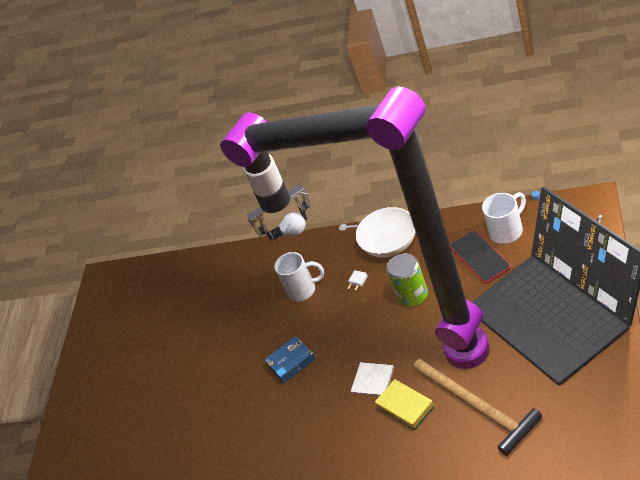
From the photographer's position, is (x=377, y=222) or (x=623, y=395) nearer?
(x=623, y=395)

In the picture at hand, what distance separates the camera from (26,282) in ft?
12.883

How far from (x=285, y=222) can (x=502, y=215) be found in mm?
559

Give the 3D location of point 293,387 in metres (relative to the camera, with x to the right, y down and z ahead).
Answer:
(-0.060, 0.332, 2.426)

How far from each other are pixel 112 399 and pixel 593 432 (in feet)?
3.667

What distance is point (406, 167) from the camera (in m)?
1.918

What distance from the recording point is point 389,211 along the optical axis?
2.655 m

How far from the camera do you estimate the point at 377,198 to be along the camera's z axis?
3.694 m

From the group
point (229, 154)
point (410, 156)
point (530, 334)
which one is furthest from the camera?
point (530, 334)

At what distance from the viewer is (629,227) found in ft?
10.797

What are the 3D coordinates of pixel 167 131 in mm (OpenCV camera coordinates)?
(-608, -433, 4297)

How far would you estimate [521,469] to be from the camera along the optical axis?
2126 mm

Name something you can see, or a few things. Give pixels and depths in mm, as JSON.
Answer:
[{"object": "laptop", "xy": [565, 291], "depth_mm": 2372}, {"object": "sponge", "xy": [404, 404], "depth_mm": 2277}]

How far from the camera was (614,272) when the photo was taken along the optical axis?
7.378 feet

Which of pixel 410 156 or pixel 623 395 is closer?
pixel 410 156

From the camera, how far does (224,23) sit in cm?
470.6

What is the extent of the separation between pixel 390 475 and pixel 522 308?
48.0cm

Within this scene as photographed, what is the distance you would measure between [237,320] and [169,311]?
0.650ft
